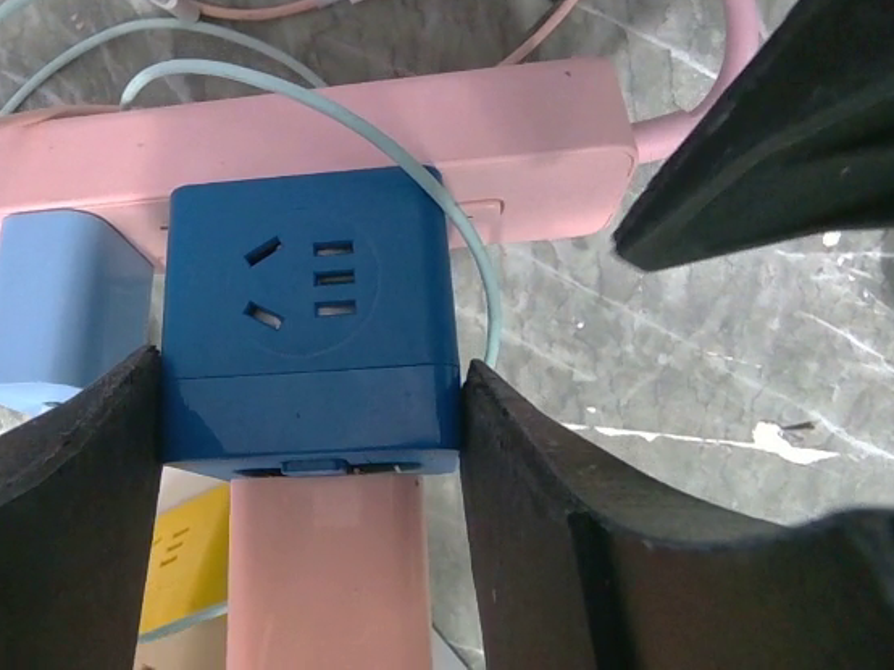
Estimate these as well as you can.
A grasp on the blue cube plug located at (310, 362) requires a jaw opening of about 57 mm.
The real-world distance between the pink power strip located at (520, 129) and the blue cube plug located at (310, 362) is approximately 68 mm.
